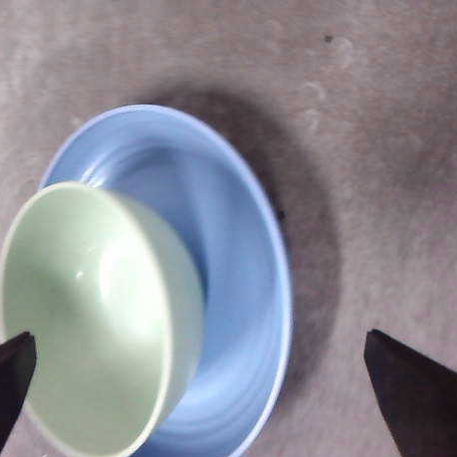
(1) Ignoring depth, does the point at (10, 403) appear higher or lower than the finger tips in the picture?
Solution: The point at (10, 403) is lower in the picture.
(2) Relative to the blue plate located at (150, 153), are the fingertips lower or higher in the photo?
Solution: The fingertips are lower in the photo.
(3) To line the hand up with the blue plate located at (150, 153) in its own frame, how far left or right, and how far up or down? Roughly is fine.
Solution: To line the gripper up with the blue plate located at (150, 153) in its own frame, it should move 1 inch left and 1 inch up.
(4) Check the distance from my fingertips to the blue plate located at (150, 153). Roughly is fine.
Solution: Around 6 inches to the blue plate located at (150, 153).
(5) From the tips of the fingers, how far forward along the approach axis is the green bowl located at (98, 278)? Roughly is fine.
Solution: Something like 6 inches.
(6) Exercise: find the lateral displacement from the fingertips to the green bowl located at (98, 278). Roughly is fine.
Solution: Around 3 inches left.
